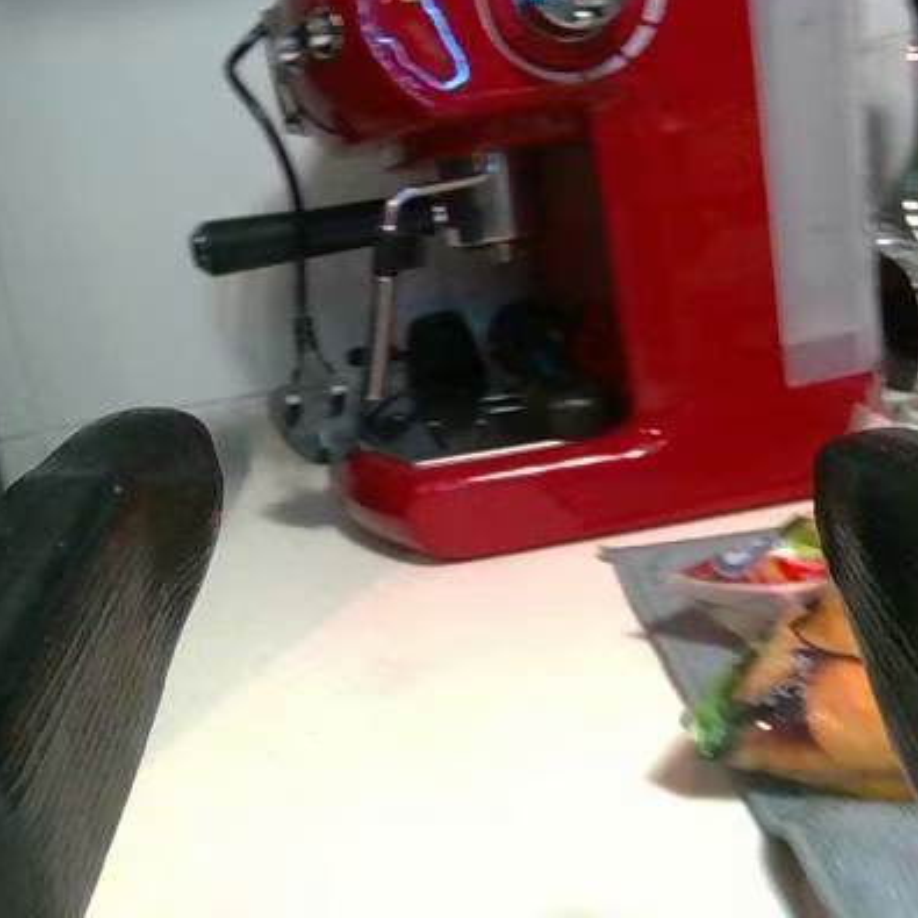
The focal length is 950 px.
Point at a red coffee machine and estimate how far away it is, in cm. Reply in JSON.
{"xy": [591, 56], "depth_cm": 37.6}
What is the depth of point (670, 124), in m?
0.385
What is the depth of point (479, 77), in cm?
37.8
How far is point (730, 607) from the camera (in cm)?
28.1
